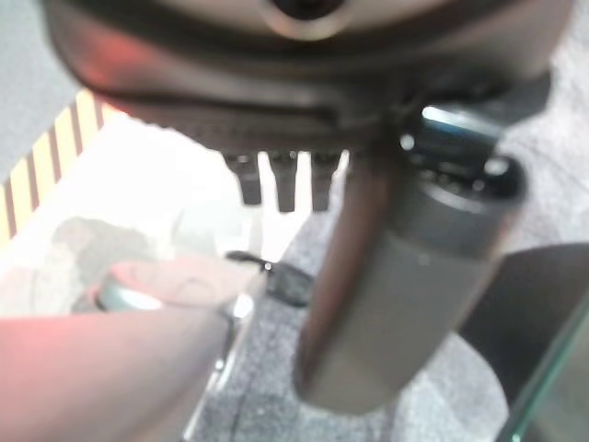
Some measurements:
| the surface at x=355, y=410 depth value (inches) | 3.8 |
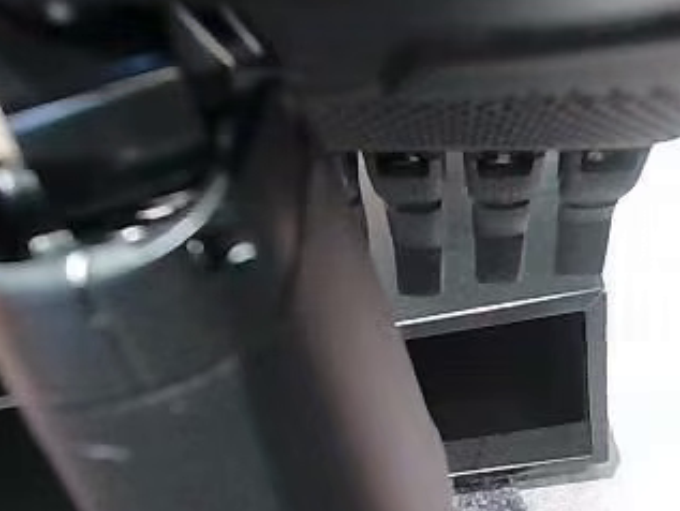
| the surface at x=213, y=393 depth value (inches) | 2.3 |
